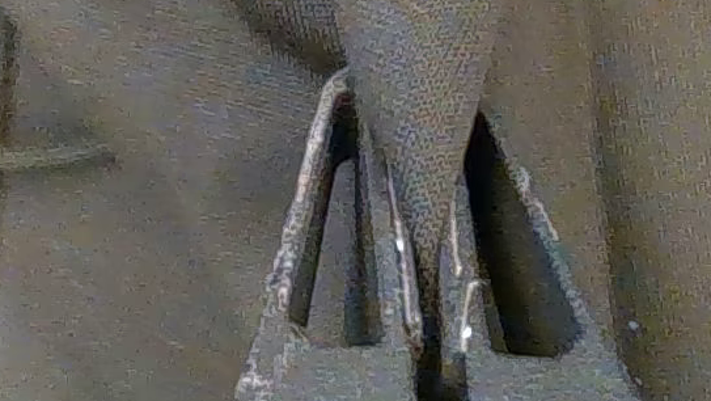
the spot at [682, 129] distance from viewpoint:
15.4 centimeters.
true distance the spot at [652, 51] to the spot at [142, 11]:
9.5 centimeters.
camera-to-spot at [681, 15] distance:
15.9 centimeters.
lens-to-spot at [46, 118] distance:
16.6 centimeters.
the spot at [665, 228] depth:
15.3 centimeters.
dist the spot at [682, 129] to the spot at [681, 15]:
2.3 centimeters.
